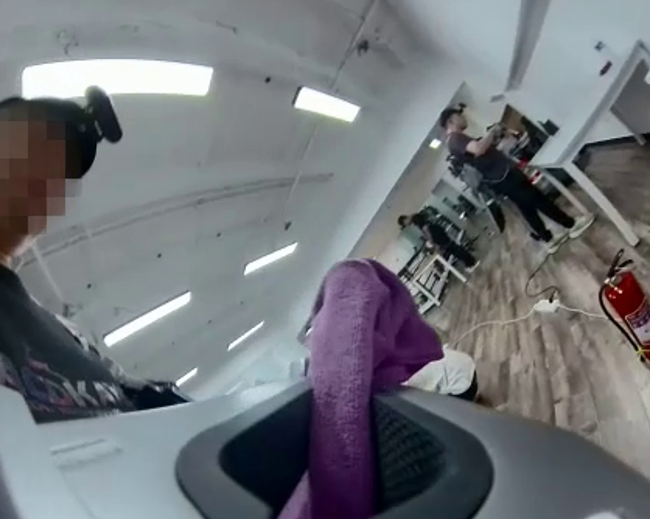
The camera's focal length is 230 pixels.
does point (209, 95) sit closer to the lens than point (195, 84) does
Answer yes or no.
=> No.
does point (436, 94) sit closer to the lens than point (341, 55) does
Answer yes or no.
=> No.
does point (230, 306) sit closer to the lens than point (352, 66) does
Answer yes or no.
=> No.
